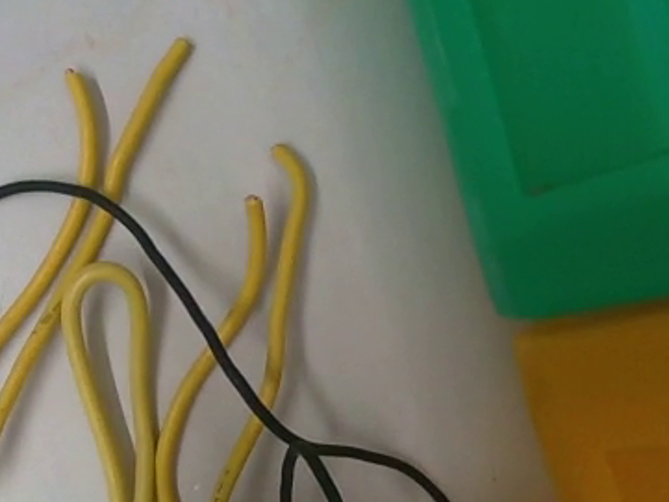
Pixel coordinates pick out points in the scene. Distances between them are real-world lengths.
Measure how far point [217, 58] and point [236, 373] are from each other. 2.0 inches.
Please give distance of point [508, 134] from point [256, 30]. 2.0 inches.
Point [217, 58] vs point [508, 134], which is nearer the lens? Point [508, 134].
Distance between point [601, 310] and point [658, 119] please 0.9 inches.
